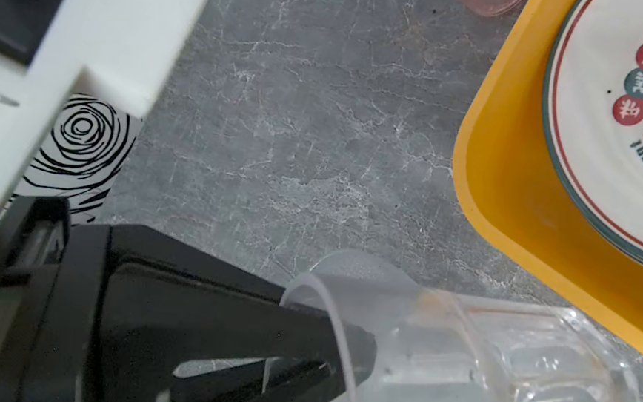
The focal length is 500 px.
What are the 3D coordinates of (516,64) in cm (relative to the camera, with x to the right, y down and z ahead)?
(11.2, -7.3, 26.9)

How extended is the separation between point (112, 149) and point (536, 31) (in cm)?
52.8

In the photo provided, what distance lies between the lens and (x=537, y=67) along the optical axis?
0.284 meters

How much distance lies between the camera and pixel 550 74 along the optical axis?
0.273 metres

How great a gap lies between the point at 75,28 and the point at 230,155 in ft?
1.292

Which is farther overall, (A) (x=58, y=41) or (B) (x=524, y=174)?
(B) (x=524, y=174)

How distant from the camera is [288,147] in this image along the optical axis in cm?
45.1

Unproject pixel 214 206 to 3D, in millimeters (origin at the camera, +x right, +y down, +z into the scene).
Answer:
(-93, 5, 490)

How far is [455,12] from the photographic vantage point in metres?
0.378

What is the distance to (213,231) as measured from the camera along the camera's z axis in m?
0.484

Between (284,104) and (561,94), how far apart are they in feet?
0.855

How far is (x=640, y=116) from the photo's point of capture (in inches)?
9.91

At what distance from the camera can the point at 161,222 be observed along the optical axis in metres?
0.530

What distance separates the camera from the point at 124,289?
12.5 cm

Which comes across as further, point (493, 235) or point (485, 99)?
point (485, 99)

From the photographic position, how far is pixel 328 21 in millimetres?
458

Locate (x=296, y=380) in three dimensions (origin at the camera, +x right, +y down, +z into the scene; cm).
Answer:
(-0.6, 5.1, 15.7)

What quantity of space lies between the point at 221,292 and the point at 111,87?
0.055 metres

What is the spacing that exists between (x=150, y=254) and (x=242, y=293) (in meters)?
0.026

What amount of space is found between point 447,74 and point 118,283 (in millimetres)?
302

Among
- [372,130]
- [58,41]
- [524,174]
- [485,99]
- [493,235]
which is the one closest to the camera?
[58,41]

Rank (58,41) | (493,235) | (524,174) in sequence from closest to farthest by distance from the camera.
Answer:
(58,41), (493,235), (524,174)

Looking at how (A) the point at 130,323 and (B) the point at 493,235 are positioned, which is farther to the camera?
(B) the point at 493,235
